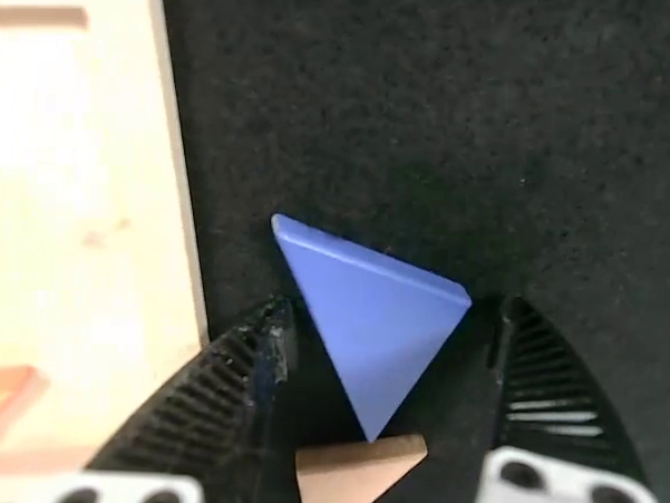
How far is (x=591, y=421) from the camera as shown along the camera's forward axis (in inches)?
3.40

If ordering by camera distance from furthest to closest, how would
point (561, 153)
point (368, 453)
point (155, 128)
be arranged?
point (368, 453)
point (561, 153)
point (155, 128)

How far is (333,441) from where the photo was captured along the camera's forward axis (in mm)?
146

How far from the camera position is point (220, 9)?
9.3 centimetres

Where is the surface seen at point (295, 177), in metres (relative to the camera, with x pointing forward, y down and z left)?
(0.109, -0.016, 0.008)

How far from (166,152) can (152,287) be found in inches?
1.20

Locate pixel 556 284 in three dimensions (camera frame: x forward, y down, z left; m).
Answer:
(0.132, 0.009, -0.058)

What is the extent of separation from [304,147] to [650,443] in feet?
0.493

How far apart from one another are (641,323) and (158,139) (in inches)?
5.28

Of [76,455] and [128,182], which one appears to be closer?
[128,182]

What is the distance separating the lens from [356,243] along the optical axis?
0.388 ft

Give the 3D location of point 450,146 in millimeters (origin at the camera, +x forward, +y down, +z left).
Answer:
(112, -23, -26)

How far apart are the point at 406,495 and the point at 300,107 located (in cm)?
12.5

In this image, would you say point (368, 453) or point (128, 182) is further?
point (368, 453)

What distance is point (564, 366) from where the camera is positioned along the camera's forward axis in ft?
0.325

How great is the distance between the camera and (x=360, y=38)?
9.9cm

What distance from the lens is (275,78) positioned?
0.100 m

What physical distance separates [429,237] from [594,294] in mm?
51

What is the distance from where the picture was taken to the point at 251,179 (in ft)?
0.354

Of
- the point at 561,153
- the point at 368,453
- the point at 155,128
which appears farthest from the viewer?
the point at 368,453

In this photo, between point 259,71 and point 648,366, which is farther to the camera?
point 648,366

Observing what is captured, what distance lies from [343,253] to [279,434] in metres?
0.062

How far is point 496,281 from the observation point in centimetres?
12.9
